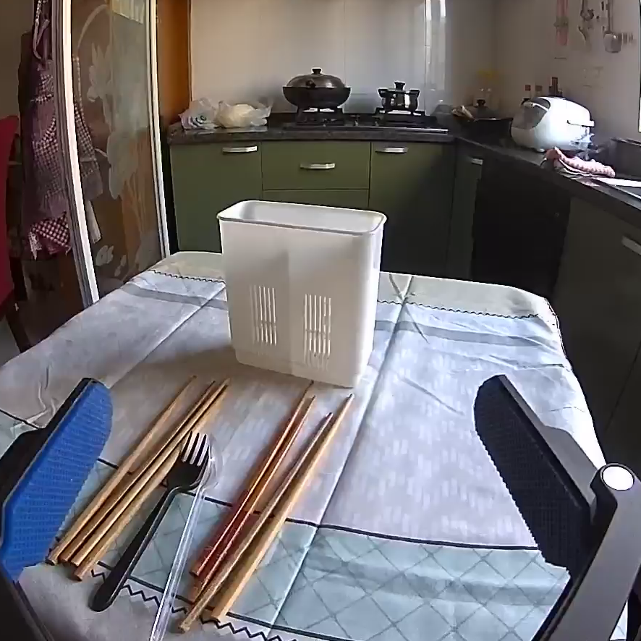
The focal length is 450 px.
Camera stays still; the black plastic fork at <188, 472> moves. Right or left to be horizontally centred?
Answer:
Right
In the robot's view, is the small bin at <300, 269> narrower than 20 centimeters? Answer yes or no.
Answer:
Yes
to bring the small bin at <300, 269> to the pale blue-and-white patterned cloth at <405, 586>, closer to camera or farther from camera?
Answer:
Closer
To reach the black plastic fork at <188, 472>, which vertical direction in the picture must the small bin at <300, 269> travel?
Answer:
Down
What is the camera-frame offset (left/right, up/down, forward/back) of the black plastic fork at <188, 472> relative to the pale blue-and-white patterned cloth at <405, 586>?
Answer:
Left by 14.8 centimeters, up by 3.9 centimeters and forward by 9.4 centimeters
Going by the image alone, is the black plastic fork at <188, 472> on the right or the left of the small bin at <300, 269>?
Answer:
Left
